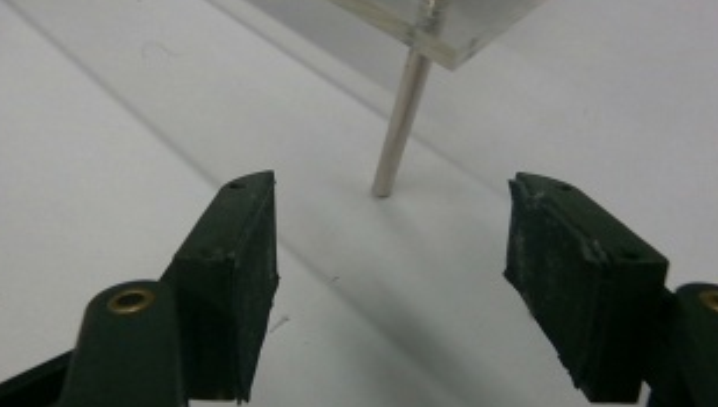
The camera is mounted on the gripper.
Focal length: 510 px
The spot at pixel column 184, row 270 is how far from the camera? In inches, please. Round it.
3 inches.
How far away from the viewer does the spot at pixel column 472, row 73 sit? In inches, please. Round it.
Its depth is about 7 inches.
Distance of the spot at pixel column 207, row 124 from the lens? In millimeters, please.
I'd estimate 170 millimeters.
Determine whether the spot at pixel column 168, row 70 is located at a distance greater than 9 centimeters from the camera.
yep
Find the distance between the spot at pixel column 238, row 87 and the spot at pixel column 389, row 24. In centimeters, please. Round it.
Looks like 9 centimeters.
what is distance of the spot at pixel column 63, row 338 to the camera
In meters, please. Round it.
Roughly 0.14 meters from the viewpoint.
